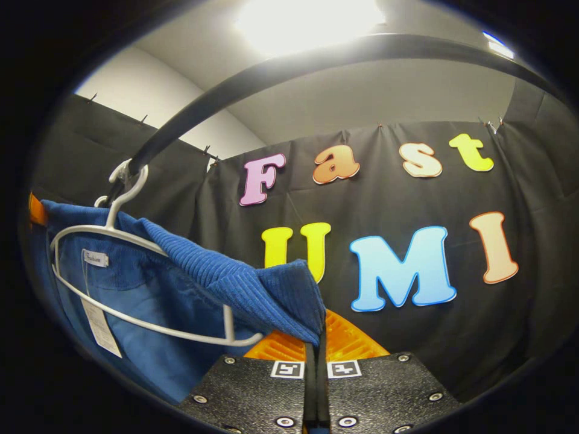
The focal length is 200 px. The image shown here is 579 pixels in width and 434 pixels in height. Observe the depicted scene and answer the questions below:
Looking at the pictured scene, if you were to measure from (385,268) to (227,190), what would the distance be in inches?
37.51

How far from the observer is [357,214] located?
723mm

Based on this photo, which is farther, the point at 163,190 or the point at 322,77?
the point at 322,77

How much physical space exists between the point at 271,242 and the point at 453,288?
2.524 feet

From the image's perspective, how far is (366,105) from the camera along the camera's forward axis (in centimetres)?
199.2

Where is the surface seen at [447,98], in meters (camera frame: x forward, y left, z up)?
(1.310, -1.827, 1.701)

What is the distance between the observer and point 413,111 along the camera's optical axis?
178.7 centimetres

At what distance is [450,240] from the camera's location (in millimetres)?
495

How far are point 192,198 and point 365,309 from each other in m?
1.18

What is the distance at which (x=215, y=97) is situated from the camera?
0.08 m

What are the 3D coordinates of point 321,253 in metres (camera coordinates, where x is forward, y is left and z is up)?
(0.736, -0.122, -0.162)

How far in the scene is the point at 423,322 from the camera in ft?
1.39

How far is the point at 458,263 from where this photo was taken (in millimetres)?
446

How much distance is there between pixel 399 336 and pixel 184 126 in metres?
0.75

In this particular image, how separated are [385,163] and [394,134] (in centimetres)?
23.3

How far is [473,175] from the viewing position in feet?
1.67

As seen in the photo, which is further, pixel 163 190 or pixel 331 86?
pixel 331 86

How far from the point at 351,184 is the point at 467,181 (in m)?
0.51

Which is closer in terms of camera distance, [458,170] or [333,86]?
[458,170]

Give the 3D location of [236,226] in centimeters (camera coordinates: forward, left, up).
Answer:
(98.9, 27.7, -5.4)

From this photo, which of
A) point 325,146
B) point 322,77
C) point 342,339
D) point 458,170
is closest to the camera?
point 342,339

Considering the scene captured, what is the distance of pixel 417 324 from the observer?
0.43 m

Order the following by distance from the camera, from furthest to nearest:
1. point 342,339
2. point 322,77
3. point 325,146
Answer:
point 322,77 > point 325,146 > point 342,339
